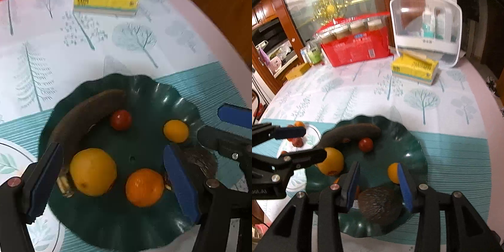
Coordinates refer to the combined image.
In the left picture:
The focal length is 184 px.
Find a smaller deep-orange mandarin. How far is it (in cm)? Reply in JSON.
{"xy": [144, 187], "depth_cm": 18.1}
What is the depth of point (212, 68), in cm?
34.9
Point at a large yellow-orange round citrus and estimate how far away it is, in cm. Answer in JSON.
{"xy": [92, 176], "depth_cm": 17.2}
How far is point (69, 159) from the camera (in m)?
0.193
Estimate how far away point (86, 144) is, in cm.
21.9
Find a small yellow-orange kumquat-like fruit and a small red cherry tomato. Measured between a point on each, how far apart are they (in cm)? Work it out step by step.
Small yellow-orange kumquat-like fruit: at (175, 131), depth ≈ 23.4 cm
Small red cherry tomato: at (120, 119), depth ≈ 23.2 cm
Gap across the image ≈ 7.7 cm
Depth gap = 23.4 - 23.2 = 0.2 cm
Total distance = sqrt(gap across the image^2 + depth gap^2) = sqrt(7.7^2 + 0.2^2) = 7.7 cm
